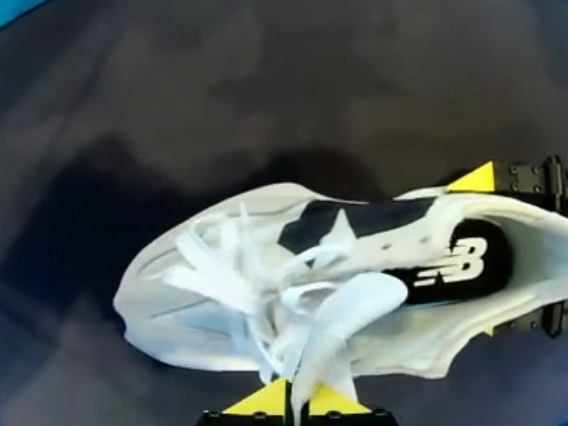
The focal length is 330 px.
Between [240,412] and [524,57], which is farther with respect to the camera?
[524,57]

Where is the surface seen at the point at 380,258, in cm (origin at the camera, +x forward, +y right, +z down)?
(13.5, 4.1, 1.9)

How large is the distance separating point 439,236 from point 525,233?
0.096 meters

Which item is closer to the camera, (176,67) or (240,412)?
(240,412)

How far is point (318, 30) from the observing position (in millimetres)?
226

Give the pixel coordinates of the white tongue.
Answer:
(340,317)

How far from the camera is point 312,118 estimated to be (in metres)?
0.228

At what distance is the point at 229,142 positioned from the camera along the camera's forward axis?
226mm

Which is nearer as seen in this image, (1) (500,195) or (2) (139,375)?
(1) (500,195)

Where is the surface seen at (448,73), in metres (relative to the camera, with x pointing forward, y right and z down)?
(0.230, 0.133, -0.121)

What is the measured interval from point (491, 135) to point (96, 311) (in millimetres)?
360

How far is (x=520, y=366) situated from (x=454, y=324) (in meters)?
0.197

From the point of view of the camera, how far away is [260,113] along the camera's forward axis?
0.743 ft

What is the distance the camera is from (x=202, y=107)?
225 millimetres

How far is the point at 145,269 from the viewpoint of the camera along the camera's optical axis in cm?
17.6

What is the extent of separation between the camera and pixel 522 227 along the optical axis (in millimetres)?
164

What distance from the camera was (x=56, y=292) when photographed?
8.84 inches

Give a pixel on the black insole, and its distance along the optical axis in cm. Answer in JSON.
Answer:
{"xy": [493, 269], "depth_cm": 19.4}

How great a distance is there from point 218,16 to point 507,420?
0.486 metres
